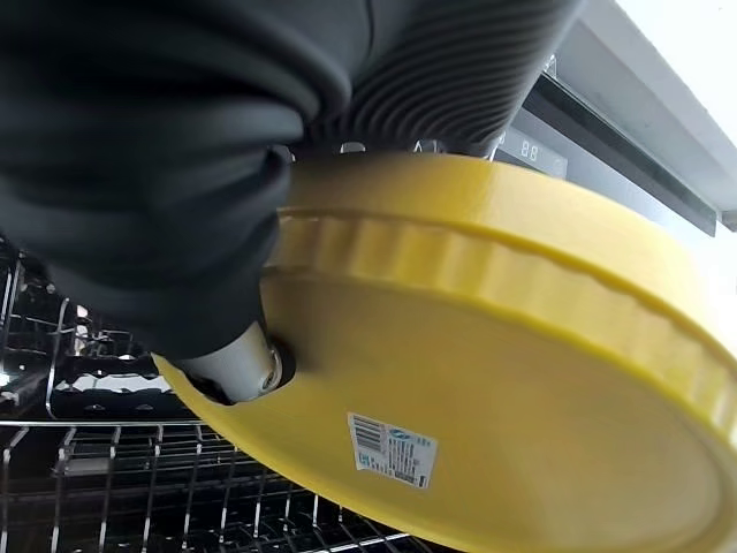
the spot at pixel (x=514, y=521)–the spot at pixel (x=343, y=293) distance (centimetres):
15.9
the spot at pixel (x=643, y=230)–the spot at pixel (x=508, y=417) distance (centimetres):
6.0
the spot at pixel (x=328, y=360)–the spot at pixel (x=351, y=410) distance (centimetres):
3.4
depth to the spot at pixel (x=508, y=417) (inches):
4.2
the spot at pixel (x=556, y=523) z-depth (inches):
6.3
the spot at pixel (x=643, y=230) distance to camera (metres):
0.073
